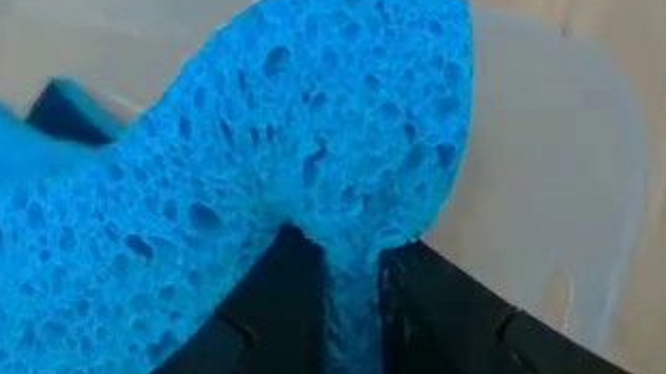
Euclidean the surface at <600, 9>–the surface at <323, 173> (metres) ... 0.148
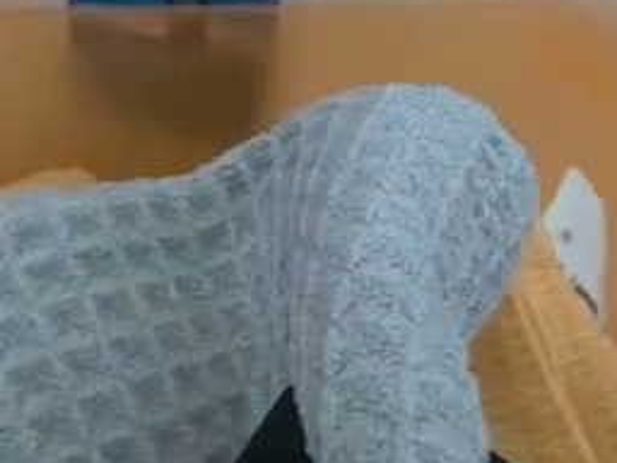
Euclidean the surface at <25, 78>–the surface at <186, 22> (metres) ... 0.071
